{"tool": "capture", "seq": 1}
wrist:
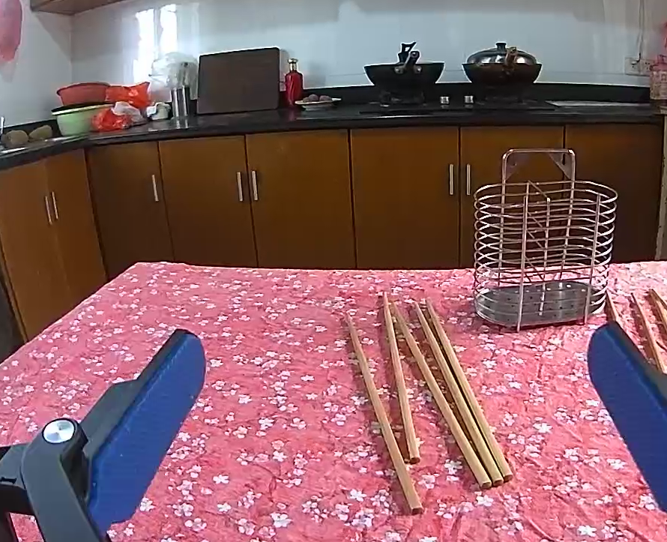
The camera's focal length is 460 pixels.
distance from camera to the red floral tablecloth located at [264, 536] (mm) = 241
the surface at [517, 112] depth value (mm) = 1415
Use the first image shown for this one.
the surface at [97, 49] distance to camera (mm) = 2131
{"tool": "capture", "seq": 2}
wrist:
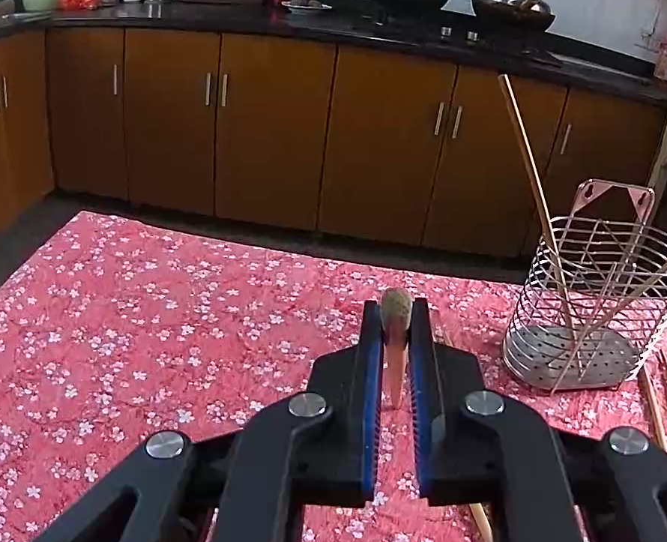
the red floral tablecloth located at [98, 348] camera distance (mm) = 349
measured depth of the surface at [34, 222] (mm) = 1492
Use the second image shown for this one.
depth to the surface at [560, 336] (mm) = 405
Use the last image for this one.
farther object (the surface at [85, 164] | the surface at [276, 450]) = surface at [85, 164]
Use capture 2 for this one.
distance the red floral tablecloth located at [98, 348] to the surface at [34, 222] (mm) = 1503
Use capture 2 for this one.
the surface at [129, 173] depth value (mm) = 1614
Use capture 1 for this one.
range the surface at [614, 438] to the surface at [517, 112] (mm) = 1390
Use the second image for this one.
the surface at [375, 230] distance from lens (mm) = 1627
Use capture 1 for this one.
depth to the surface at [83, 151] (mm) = 1721
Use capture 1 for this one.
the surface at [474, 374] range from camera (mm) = 377
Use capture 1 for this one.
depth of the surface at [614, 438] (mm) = 271
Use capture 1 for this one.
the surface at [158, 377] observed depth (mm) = 98
